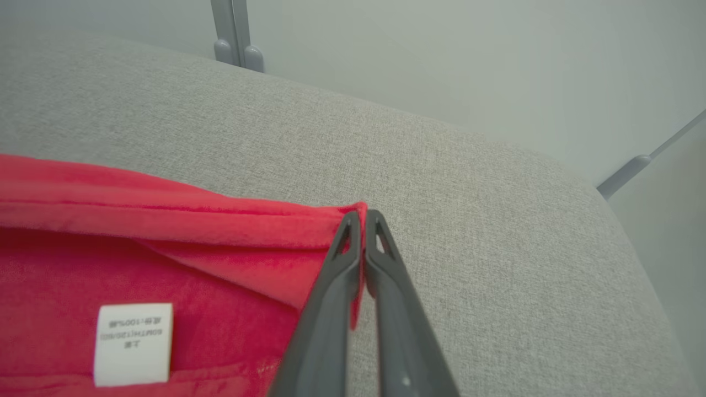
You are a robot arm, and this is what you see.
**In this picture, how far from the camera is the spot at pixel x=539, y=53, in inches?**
19 in

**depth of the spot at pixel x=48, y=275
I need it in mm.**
123 mm

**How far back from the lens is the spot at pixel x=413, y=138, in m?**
0.27 m

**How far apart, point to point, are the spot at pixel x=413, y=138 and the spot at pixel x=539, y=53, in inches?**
17 in

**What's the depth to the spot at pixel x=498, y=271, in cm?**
18 cm

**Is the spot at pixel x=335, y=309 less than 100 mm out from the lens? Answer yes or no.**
Yes

